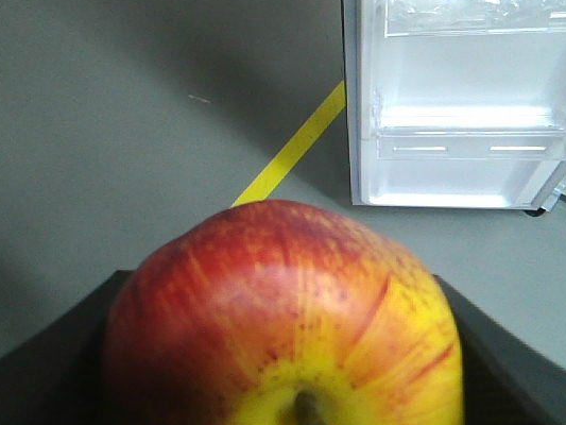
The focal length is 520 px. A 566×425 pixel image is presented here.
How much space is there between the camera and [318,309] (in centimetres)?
8.9

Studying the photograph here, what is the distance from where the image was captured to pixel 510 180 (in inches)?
39.91

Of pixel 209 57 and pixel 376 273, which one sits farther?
pixel 209 57

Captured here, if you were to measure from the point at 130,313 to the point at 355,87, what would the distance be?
69.6 centimetres

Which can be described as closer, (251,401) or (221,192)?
(251,401)

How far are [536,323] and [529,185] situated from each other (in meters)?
0.28

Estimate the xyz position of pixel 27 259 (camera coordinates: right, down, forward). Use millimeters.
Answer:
(-620, 114, 1293)

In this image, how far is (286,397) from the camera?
89 mm

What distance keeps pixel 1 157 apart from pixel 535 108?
1310mm

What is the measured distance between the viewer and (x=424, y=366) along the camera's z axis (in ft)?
0.30

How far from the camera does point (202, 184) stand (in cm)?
131.2

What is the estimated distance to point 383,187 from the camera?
106.8cm

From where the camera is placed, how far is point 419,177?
102.1 cm

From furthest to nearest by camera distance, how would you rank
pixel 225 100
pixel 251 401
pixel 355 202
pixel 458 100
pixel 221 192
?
pixel 225 100 > pixel 221 192 > pixel 355 202 > pixel 458 100 > pixel 251 401

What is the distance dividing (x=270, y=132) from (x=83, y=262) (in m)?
0.56

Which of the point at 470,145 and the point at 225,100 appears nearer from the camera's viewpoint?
the point at 470,145

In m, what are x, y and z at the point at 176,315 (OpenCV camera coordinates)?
(-0.018, 0.017, 0.089)

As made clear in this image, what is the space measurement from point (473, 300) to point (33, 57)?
1392mm

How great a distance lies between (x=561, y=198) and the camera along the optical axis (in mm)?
1169

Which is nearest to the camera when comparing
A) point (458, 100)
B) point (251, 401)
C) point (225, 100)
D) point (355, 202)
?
point (251, 401)

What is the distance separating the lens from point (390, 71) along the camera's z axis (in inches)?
28.02

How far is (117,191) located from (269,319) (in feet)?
4.33

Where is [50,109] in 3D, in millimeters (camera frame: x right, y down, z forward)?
(-654, -290, 1474)
